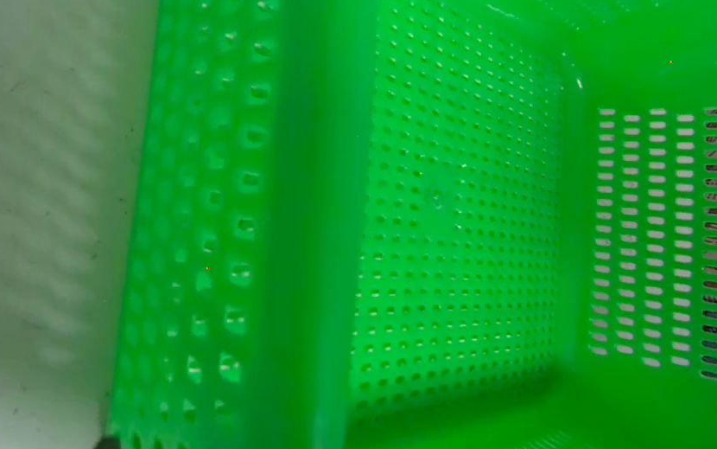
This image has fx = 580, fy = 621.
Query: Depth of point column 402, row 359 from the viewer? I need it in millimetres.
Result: Around 266 millimeters
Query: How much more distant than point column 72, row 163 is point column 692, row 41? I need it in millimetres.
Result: Around 222 millimeters
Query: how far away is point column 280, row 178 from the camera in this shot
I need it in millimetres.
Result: Around 76 millimeters
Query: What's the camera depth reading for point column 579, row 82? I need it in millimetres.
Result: Around 392 millimeters
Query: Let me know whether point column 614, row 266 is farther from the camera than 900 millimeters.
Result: Nope
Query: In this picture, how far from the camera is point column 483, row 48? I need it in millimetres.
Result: Around 301 millimeters
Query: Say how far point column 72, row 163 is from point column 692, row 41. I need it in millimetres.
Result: Around 344 millimeters
